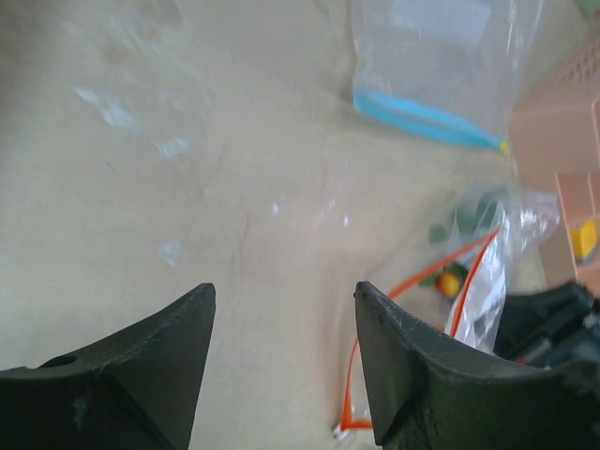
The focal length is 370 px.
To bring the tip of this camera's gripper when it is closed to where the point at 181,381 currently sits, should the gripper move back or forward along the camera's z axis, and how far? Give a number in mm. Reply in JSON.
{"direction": "back", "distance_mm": 42}

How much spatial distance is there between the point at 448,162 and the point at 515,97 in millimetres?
143

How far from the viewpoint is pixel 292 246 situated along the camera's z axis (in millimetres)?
300

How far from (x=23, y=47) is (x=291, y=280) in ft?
0.741

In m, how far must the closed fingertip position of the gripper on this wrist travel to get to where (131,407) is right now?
0.079

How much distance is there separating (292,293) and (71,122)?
196 mm

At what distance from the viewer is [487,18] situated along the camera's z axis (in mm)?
390

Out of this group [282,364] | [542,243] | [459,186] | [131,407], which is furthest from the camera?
[542,243]

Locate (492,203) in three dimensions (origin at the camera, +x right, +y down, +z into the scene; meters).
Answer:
(0.212, -0.028, 0.409)

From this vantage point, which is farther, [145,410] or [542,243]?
[542,243]

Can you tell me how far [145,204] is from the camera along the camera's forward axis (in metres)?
0.236

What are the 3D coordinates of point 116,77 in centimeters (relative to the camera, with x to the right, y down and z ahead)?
(-11.3, -9.1, 21.7)

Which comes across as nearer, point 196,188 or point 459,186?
point 196,188

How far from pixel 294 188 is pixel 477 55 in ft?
0.874

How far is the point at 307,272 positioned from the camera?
310mm

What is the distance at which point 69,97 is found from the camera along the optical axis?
0.206 metres

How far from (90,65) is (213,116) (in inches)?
3.00

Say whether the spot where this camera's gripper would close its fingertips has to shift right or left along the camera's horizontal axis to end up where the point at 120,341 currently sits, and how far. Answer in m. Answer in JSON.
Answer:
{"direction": "left", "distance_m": 0.036}

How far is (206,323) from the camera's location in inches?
5.27

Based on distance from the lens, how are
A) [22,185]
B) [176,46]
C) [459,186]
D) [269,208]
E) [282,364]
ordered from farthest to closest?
[459,186] → [282,364] → [269,208] → [176,46] → [22,185]

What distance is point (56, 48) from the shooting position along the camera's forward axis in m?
0.200

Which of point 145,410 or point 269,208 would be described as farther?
point 269,208

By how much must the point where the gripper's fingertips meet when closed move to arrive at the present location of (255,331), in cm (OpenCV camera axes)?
(-3.1, 5.8, 14.4)

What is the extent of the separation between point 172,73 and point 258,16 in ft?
0.254

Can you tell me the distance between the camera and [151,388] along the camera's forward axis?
8.5 centimetres

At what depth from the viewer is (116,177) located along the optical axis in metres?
0.225

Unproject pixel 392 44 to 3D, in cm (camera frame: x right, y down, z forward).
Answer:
(7.9, -16.5, 32.6)
